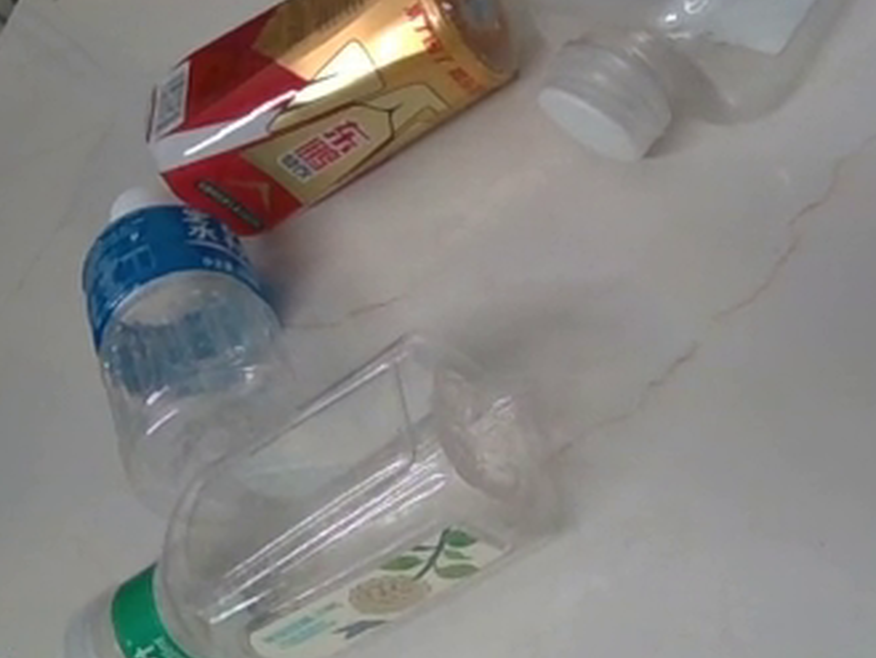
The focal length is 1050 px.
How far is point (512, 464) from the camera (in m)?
0.310
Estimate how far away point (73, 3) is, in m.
0.691
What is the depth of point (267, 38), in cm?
39.1
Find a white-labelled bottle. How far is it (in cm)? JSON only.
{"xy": [403, 486], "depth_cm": 27.4}
